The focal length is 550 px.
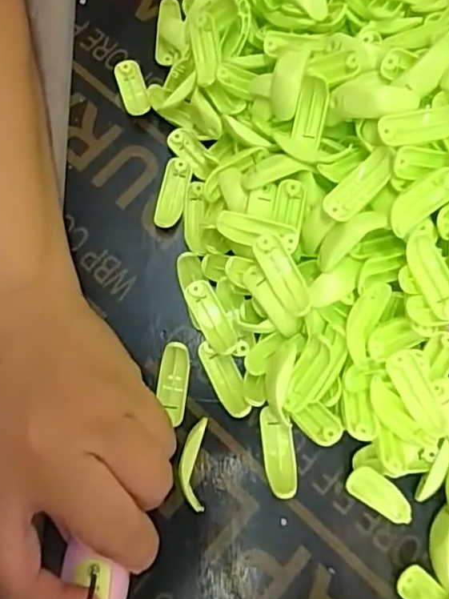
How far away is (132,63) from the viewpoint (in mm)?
319

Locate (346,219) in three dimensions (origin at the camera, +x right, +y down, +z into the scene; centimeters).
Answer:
(5.7, -3.9, 25.7)

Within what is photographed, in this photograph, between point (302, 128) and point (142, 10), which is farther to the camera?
point (142, 10)

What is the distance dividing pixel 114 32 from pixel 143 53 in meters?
0.026

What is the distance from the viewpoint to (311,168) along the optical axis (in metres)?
0.278

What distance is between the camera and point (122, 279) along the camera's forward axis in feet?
1.024

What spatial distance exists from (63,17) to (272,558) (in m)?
0.328

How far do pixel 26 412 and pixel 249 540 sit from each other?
133 mm

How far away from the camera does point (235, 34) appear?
1.005ft

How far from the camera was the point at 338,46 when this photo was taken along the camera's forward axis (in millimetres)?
267

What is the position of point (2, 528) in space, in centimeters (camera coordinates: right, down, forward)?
(-8.7, 8.6, 23.5)

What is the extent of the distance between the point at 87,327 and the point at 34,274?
0.036m

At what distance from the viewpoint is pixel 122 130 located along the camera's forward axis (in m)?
0.322

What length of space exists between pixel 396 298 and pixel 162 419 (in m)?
0.126

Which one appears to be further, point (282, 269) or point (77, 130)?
point (77, 130)

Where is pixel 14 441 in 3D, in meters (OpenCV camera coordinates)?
(-0.081, 0.052, 0.224)

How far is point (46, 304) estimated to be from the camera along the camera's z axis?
0.257m

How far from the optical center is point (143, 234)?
0.316 metres

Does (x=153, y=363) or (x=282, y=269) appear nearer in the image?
(x=282, y=269)

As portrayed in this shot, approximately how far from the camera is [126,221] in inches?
12.46

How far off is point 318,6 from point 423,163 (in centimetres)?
10.9
